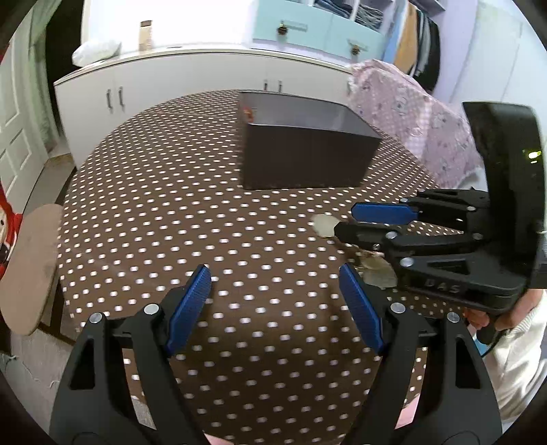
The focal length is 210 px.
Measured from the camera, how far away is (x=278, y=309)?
0.13 metres

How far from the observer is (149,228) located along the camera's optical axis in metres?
0.15

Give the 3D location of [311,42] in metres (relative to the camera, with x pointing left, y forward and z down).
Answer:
(-0.186, 0.787, -0.840)

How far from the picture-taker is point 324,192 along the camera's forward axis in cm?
21.4

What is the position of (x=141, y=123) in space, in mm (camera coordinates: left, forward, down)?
(208, 260, -137)

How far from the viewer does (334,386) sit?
0.09 meters

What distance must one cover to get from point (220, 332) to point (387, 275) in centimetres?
13.7

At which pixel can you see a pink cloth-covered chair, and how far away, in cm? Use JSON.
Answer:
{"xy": [410, 112], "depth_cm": 66.1}

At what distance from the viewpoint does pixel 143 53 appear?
634 mm

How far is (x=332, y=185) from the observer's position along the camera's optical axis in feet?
0.72

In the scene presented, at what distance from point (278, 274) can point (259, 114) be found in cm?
13.1

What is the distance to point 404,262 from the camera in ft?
0.31

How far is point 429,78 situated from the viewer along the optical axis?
88.2 cm

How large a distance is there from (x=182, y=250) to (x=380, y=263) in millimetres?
161

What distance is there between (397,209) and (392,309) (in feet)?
0.35

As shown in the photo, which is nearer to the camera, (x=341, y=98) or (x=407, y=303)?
(x=407, y=303)

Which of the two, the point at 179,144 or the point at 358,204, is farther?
the point at 179,144

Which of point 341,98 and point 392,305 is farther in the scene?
point 341,98

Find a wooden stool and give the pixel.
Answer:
(30, 267)
